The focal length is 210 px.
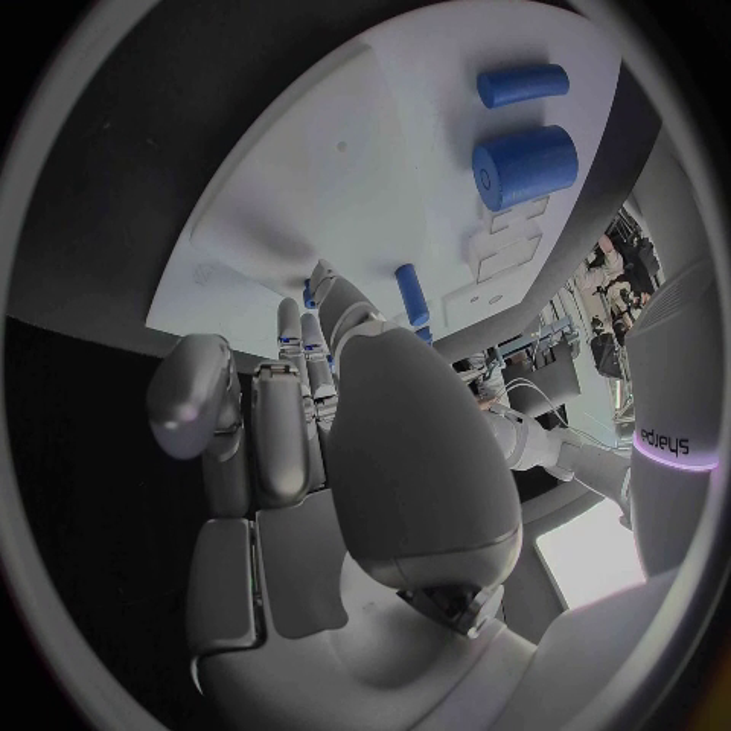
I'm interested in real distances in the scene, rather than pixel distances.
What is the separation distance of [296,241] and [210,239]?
4.8 cm

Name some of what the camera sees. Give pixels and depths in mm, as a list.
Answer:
- task board [366, 169]: 86 mm

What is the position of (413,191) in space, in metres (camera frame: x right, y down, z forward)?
(0.032, -0.082, 0.103)

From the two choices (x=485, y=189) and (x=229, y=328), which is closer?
(x=485, y=189)

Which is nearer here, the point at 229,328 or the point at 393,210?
the point at 393,210

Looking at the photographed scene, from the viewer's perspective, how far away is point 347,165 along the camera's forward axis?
0.266ft

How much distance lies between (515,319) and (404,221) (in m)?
0.483

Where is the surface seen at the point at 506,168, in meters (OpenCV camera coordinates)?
(0.072, -0.077, 0.067)

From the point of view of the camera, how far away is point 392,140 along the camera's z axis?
0.075 m

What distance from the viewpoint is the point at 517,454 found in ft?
1.152

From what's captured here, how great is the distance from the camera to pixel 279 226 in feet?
0.311

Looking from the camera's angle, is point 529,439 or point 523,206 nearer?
point 523,206

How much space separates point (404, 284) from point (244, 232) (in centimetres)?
11.0

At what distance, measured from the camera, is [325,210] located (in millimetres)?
98

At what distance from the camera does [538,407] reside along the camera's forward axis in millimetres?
1111

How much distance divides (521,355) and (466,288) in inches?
57.94

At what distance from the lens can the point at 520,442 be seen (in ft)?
1.157

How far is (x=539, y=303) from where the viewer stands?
37.9 centimetres
